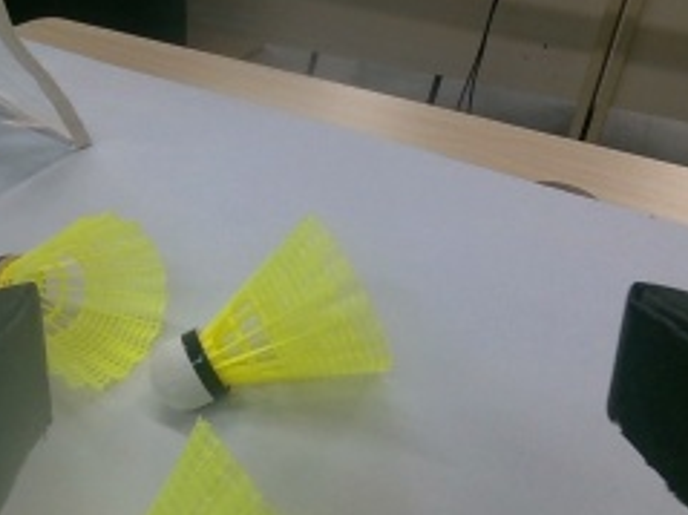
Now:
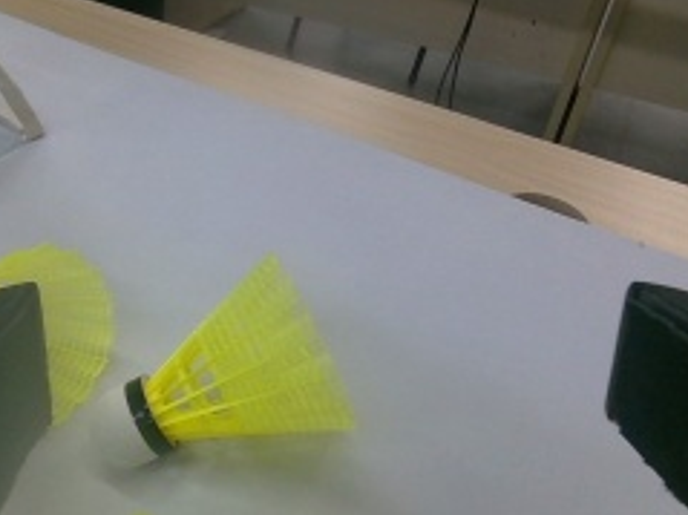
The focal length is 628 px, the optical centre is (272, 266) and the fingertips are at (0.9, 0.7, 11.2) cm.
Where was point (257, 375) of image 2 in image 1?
[299, 316]
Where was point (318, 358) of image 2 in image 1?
[354, 295]
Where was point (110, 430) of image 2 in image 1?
[171, 372]
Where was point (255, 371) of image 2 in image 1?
[298, 312]
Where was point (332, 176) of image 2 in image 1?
[360, 169]
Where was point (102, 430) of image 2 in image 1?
[163, 373]
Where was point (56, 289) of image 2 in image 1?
[112, 261]
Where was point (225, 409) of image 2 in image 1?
[272, 350]
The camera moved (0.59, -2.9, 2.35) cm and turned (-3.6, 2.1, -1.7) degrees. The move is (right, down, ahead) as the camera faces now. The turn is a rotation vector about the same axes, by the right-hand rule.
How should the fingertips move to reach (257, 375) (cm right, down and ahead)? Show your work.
Same point in image 1: (299, 316)
Lens distortion: small
Corrected for the turn = (299, 316) rotated by (3.6, -2.1, 1.7) degrees = (275, 277)
Parallax in y = 277 − 375 = -98 px
Pixels from centre = 277 − 266 = 11 px
Depth = (focal length × move down − pixels from centre × move ahead) / parallax = (628 × (-2.9) − 11 × 2.35) / (-98) = (-1821.2 − 25.85) / (-98) = -1847.05 / (-98) = 18.8 cm
Right of the camera = (x − centre x) × depth / focal length = (257 − 272) × 18.8 / 628 = -0.4 cm
Down from the camera = (y − centre y) × depth / focal length = (375 − 266) × 18.8 / 628 = 3.3 cm
From the fingertips = (right, down, depth) − fingertips = (-0.4, 3.3, 18.8) − (0.9, 0.7, 11.2) = (-1.3, 2.6, 7.6) cm
Between the fingers? no
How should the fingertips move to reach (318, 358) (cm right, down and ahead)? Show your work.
Same point in image 1: (354, 295)
Lens distortion: small
Corrected for the turn = (354, 295) rotated by (3.6, -2.1, 1.7) degrees = (330, 258)
Parallax in y = 258 − 358 = -100 px
Pixels from centre = 258 − 266 = -8 px
Depth = (focal length × move down − pixels from centre × move ahead) / parallax = (628 × (-2.9) − (-8) × 2.35) / (-100) = (-1821.2 − (-18.8)) / (-100) = -1802.4 / (-100) = 18.0 cm
Right of the camera = (x − centre x) × depth / focal length = (318 − 272) × 18.0 / 628 = 1.3 cm
Down from the camera = (y − centre y) × depth / focal length = (358 − 266) × 18.0 / 628 = 2.6 cm
From the fingertips = (right, down, depth) − fingertips = (1.3, 2.6, 18.0) − (0.9, 0.7, 11.2) = (0.4, 1.9, 6.8) cm
Between the fingers? no
